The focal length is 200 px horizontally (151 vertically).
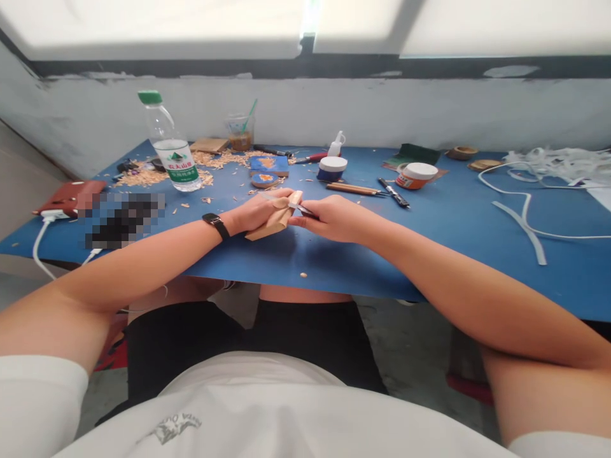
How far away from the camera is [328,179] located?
0.506 meters

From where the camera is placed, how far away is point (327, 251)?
352 mm

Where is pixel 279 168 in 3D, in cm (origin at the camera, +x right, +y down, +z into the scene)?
(-6.8, -20.3, 50.6)

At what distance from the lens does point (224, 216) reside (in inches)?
11.69

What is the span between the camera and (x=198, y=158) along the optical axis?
53.9 cm

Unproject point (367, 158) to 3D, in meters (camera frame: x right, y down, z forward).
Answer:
(0.175, -0.274, 0.641)

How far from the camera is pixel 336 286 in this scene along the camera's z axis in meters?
0.311

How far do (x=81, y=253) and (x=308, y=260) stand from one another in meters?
0.402

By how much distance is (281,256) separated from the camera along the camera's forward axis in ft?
1.072

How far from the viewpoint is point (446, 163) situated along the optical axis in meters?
0.664

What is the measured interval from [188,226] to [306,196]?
0.888 feet

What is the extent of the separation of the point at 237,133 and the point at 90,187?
16.77 inches

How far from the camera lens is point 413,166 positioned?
518 millimetres

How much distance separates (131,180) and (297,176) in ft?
1.406

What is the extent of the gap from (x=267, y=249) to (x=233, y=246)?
57mm

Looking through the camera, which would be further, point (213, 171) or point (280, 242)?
point (213, 171)

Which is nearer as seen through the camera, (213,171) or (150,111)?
(150,111)

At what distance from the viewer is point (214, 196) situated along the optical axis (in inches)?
16.54

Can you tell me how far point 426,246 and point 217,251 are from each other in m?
0.290

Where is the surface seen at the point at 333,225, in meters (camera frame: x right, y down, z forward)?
(0.035, -0.006, 0.282)
